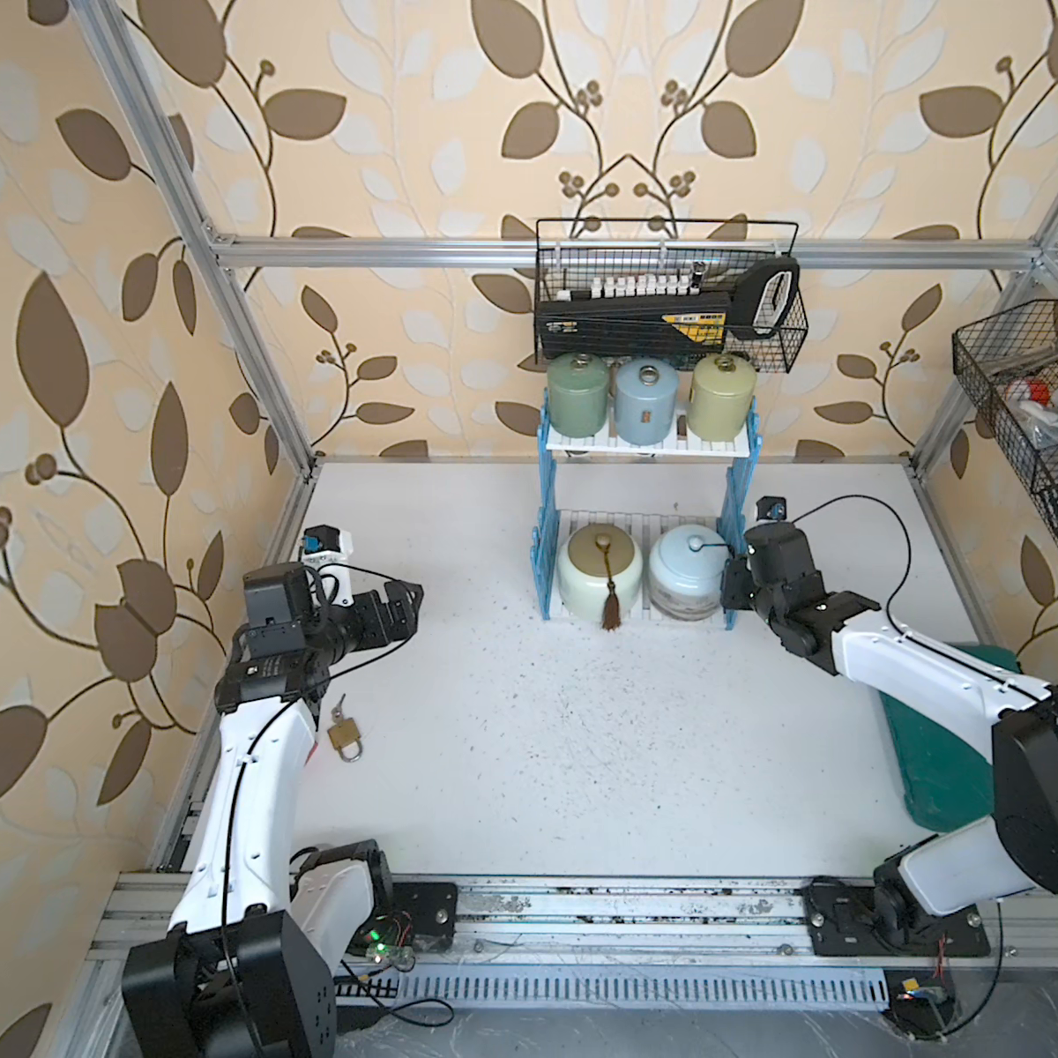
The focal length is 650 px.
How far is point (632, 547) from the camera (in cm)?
95.4
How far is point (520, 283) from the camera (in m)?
0.99
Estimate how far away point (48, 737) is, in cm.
67.8
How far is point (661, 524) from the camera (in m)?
1.11
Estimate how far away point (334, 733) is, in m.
0.90
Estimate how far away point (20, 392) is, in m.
0.65
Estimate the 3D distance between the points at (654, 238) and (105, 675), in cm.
90.2
